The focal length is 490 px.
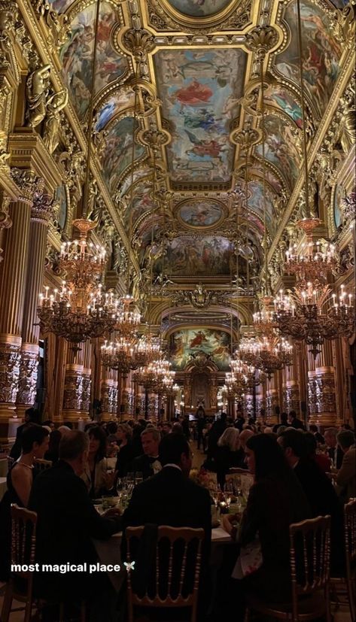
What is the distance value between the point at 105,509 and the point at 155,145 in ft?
51.2

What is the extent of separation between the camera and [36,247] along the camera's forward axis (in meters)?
10.4

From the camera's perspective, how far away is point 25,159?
980 cm

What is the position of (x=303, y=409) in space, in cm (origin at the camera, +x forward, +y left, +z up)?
(1578, -407, -320)

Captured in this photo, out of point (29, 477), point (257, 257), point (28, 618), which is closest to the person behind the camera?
point (28, 618)

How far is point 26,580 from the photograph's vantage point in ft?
10.6

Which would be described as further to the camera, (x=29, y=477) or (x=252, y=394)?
(x=252, y=394)

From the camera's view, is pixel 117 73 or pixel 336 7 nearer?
pixel 336 7

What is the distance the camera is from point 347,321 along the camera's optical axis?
8.35m

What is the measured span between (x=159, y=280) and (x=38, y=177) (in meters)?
19.1

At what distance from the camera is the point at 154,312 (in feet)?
96.1

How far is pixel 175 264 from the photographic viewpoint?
2948 cm

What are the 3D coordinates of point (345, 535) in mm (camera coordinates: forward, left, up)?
(3457, -1192, -1598)

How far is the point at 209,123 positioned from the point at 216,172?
3.45 m

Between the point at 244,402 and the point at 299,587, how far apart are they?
27433 mm

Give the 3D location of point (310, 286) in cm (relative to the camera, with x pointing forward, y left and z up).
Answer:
(861, -234, 44)

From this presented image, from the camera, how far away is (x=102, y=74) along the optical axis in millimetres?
13742

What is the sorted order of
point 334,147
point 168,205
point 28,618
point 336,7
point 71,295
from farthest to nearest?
point 168,205
point 334,147
point 336,7
point 71,295
point 28,618

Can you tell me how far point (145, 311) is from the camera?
93.8 feet

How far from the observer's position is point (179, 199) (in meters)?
22.5

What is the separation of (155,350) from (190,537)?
15.0 m

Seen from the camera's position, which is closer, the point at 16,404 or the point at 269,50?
the point at 16,404

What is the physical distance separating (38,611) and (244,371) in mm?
18707
